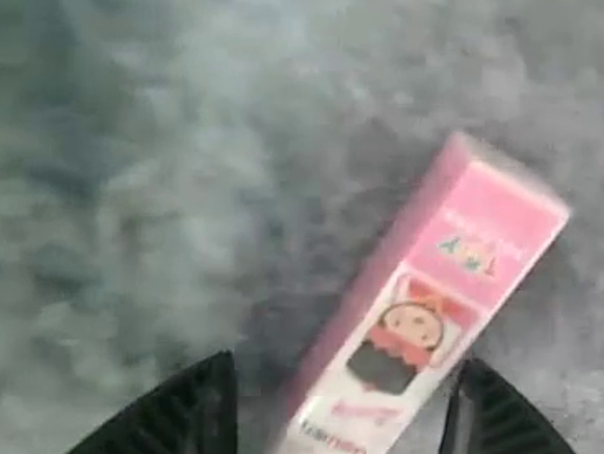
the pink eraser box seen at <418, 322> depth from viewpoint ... 0.109 m
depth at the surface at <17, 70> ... 0.113 m
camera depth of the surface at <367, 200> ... 0.120 m
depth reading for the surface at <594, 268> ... 0.124 m
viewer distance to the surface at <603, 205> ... 0.121 m
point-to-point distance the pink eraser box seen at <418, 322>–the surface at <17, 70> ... 0.071 m
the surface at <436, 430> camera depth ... 0.135 m
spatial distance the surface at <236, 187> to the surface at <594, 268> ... 0.061 m
